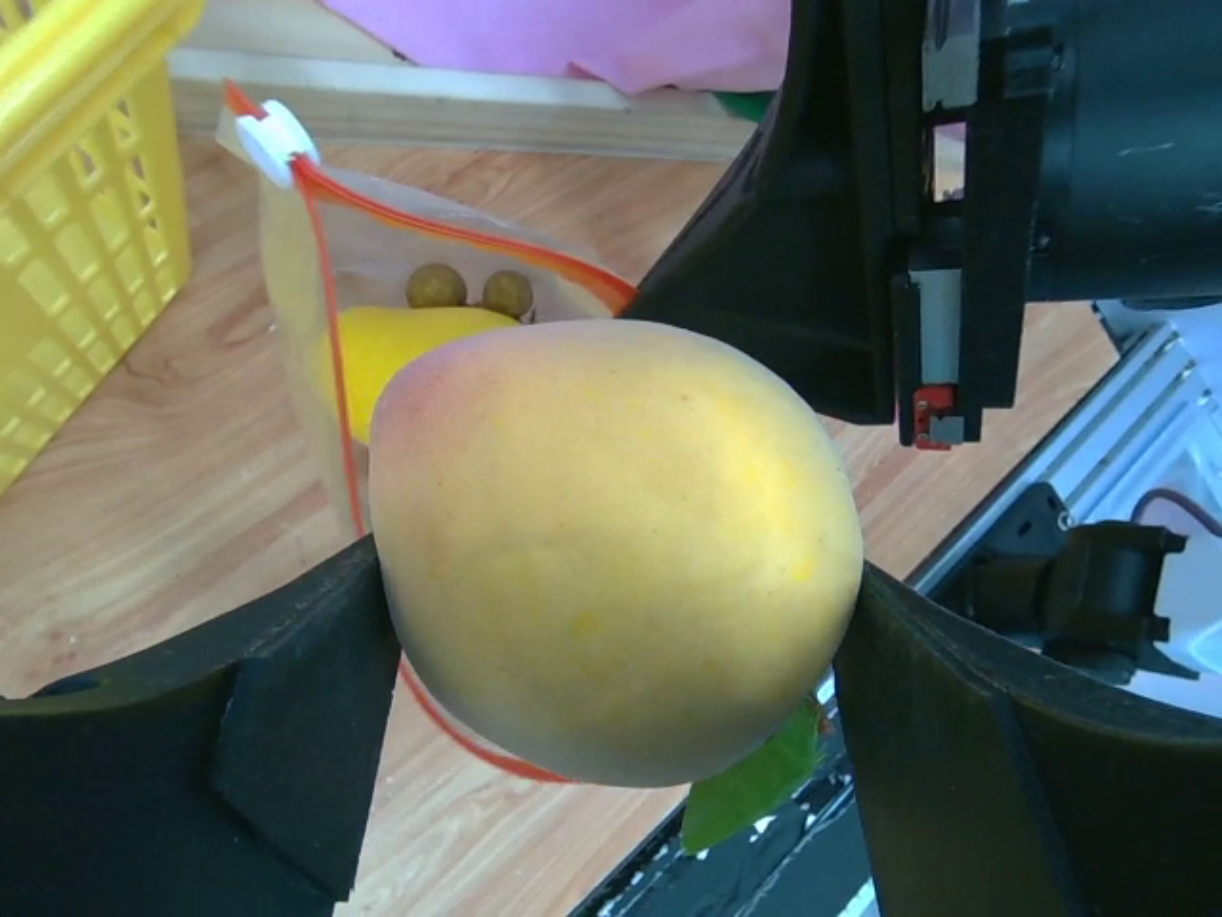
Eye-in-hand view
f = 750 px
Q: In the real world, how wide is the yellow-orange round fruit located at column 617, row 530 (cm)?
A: Probably around 7.5 cm.
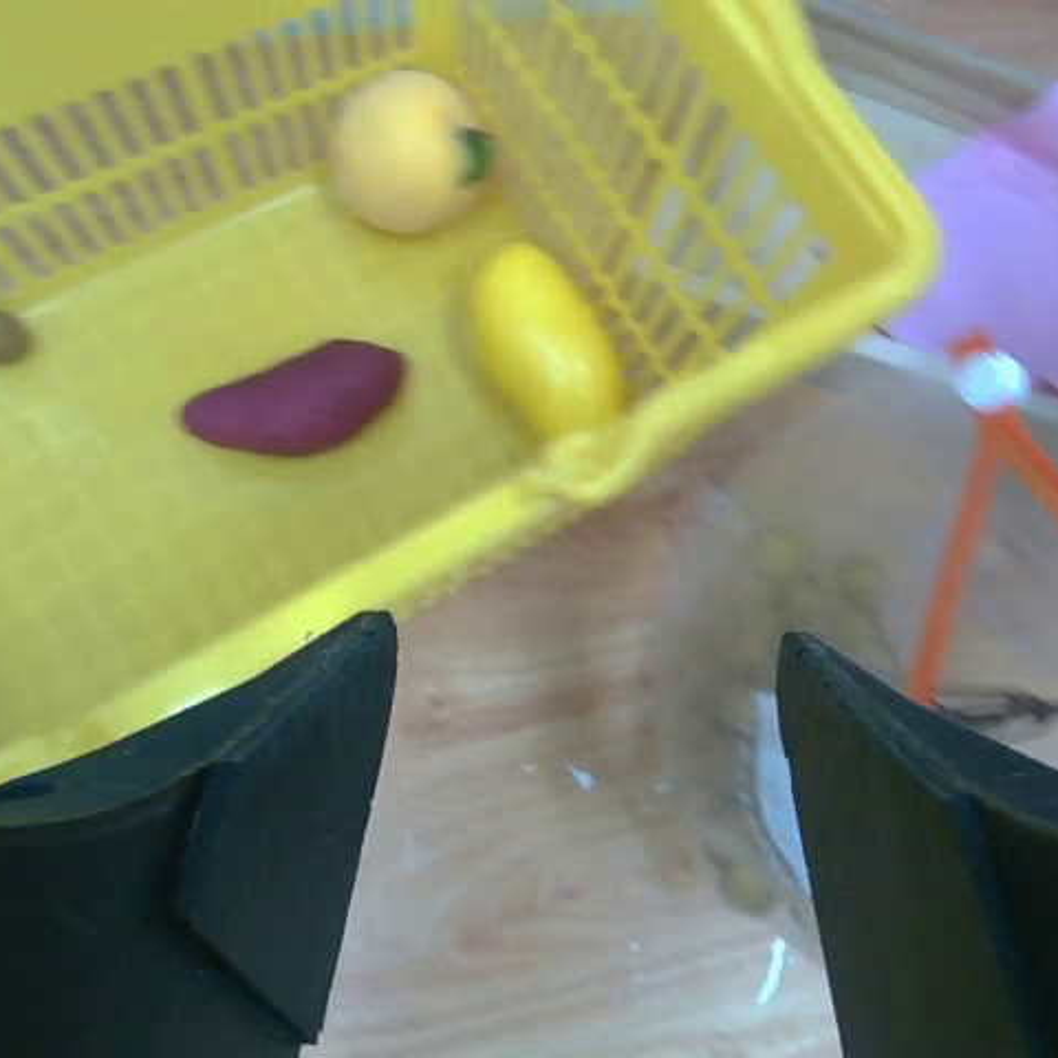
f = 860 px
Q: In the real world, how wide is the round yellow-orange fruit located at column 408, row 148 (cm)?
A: Probably around 8.3 cm.
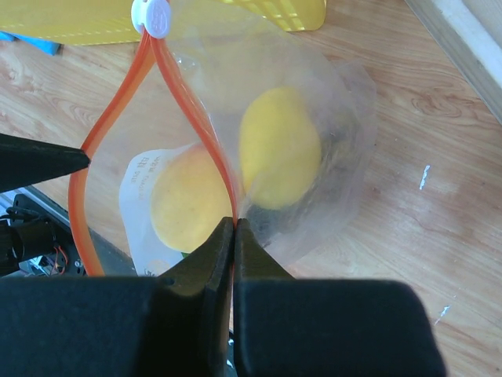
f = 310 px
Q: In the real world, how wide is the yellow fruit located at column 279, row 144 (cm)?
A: Probably around 6.3 cm.
